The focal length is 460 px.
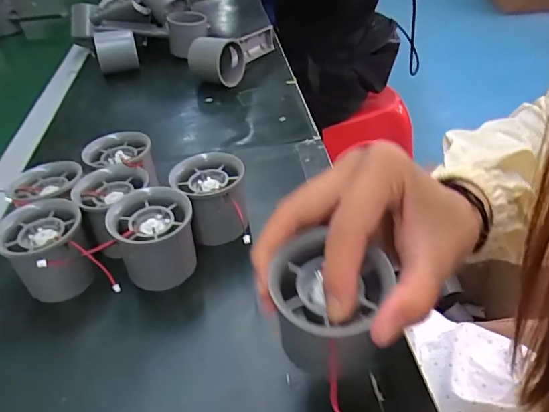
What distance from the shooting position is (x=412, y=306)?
19.5 cm

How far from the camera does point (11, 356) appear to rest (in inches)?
11.62

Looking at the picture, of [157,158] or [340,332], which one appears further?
[157,158]

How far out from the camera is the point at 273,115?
52.5cm

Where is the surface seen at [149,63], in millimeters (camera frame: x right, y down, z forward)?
(-178, -204, 658)

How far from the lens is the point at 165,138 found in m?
0.51

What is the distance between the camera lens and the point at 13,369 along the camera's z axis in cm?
28.7

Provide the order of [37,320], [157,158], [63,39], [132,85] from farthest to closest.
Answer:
[63,39] > [132,85] > [157,158] > [37,320]

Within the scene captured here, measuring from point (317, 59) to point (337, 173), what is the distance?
0.79 meters

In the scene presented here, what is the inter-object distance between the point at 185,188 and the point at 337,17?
0.69 m

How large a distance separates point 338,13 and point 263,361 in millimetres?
789

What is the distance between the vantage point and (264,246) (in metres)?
0.22

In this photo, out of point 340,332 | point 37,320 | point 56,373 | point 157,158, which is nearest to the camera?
point 340,332

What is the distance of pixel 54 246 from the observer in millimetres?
305

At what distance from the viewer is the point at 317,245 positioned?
0.23 m

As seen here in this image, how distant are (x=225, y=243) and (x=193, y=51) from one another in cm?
31.7

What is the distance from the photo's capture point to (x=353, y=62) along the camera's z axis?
3.288ft

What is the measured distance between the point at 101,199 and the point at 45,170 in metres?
0.06

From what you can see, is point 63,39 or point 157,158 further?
point 63,39

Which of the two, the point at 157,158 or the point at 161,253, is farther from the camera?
the point at 157,158

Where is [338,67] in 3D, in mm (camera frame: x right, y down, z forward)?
(137, -299, 991)

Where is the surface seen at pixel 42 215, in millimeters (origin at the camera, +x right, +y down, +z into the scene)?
(-168, 7, 333)

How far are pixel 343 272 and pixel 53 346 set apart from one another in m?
0.21
